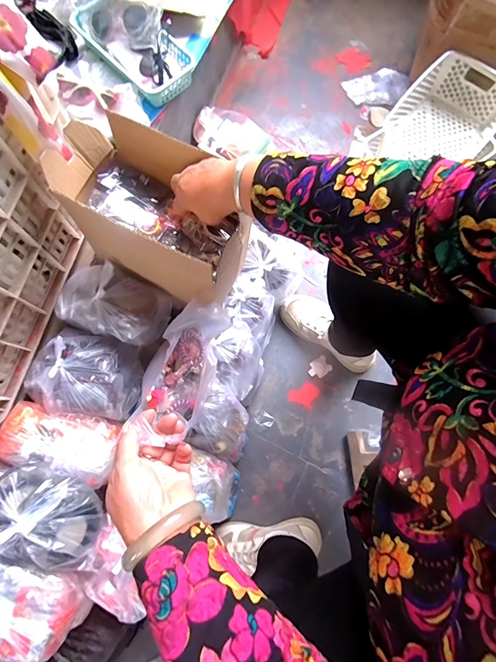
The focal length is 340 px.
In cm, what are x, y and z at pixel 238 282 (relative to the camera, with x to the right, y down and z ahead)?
(-1.9, -9.4, 65.2)

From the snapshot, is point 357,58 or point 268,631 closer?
point 268,631

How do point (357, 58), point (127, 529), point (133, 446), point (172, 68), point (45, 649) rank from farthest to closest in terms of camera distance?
point (357, 58)
point (172, 68)
point (45, 649)
point (133, 446)
point (127, 529)

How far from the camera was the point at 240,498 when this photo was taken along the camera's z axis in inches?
27.94

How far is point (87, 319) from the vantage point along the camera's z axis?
53.9 cm

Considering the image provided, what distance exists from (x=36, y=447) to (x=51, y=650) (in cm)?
25.0

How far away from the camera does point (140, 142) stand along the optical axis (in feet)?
1.557

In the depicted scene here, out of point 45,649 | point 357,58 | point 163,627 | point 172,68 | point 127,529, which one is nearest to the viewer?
point 163,627

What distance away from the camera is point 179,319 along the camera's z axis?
1.510 ft

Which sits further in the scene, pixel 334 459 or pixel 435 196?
pixel 334 459

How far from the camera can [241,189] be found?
35.6 centimetres

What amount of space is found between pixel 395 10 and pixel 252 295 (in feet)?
3.859

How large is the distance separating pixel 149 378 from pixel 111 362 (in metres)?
0.070

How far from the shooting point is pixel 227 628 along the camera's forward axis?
0.239m

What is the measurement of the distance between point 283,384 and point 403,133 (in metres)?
0.661

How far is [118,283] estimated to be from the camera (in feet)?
1.847

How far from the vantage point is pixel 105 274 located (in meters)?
0.543

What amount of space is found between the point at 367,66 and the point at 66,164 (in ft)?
3.294

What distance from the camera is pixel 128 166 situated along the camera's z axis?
52.8 centimetres

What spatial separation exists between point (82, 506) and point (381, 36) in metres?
1.453

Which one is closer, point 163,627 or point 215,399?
point 163,627

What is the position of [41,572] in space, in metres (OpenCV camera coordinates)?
(-0.273, 0.320, 0.446)

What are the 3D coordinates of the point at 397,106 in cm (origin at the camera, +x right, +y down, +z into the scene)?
(34.9, -52.5, 78.7)
